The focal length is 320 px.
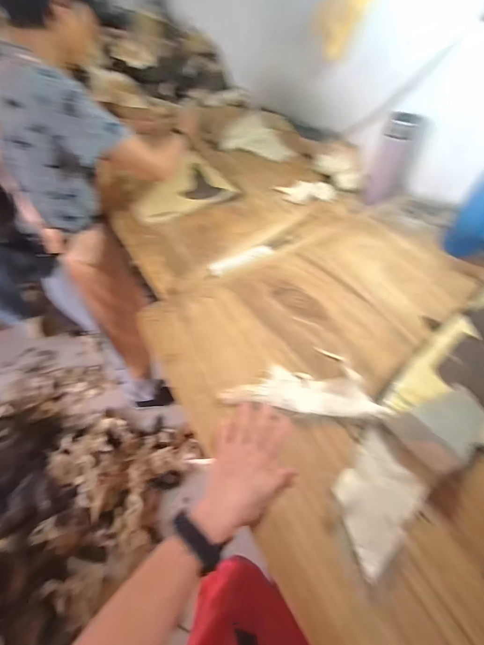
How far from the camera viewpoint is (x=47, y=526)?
1228mm

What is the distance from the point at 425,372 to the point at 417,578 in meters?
0.305

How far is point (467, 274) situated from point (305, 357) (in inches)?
17.12

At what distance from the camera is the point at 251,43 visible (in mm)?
1360

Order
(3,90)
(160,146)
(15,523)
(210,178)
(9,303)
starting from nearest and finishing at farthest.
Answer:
(3,90) < (160,146) < (210,178) < (15,523) < (9,303)

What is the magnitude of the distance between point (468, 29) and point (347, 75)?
29.6cm

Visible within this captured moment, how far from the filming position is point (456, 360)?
1.906 ft

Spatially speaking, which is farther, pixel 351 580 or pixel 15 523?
pixel 15 523

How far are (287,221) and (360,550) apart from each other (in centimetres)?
70.6

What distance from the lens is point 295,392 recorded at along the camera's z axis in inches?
21.35

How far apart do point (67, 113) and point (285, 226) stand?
0.536 metres

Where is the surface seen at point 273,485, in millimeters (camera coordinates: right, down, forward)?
(43, 227, 450)

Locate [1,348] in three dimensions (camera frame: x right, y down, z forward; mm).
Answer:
(-1306, 144, 1754)

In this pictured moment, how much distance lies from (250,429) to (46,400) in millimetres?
1493

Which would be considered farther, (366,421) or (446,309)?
(446,309)

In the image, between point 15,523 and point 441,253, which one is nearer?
point 441,253

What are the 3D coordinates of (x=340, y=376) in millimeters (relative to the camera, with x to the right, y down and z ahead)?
(168, 92, 555)

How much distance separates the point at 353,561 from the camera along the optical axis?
41.5cm

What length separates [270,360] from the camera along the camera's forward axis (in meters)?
0.586

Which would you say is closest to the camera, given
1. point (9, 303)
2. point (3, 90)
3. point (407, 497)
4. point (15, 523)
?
point (407, 497)

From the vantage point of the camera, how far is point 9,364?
1.752 meters

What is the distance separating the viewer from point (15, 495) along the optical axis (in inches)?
50.71

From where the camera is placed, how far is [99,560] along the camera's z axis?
1.237 m
